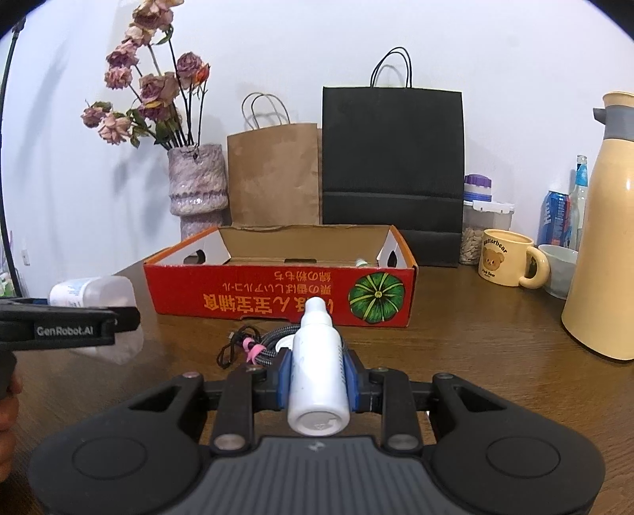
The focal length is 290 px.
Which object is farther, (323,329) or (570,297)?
(570,297)

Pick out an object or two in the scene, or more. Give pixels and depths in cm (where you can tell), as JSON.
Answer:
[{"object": "table", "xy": [476, 337], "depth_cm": 29.0}, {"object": "mug", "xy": [509, 258], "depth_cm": 40.0}, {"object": "red cardboard box", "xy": [277, 295], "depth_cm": 31.9}, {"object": "white spray bottle", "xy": [318, 369], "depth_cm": 11.6}, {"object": "coiled cable", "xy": [254, 349]}]

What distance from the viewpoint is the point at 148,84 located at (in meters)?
0.37

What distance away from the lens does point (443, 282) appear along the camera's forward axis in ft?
1.44

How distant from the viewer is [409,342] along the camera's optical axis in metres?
0.29

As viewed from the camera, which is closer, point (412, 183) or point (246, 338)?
point (246, 338)

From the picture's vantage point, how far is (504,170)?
1.707ft

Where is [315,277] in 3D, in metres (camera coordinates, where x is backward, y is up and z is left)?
(-0.304, 0.008, 0.004)

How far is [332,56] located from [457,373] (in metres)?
0.64

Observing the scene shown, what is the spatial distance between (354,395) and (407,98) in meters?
0.51

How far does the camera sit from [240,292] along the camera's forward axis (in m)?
0.32

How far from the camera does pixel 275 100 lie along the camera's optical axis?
55.6 centimetres

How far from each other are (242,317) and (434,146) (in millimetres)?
412

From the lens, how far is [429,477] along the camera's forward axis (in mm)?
44

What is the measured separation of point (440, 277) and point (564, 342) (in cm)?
23.9

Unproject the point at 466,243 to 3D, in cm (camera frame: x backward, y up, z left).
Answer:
(-49.9, 8.0, -27.6)

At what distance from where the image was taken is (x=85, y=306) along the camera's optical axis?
151 millimetres

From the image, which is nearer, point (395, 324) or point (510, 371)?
point (510, 371)
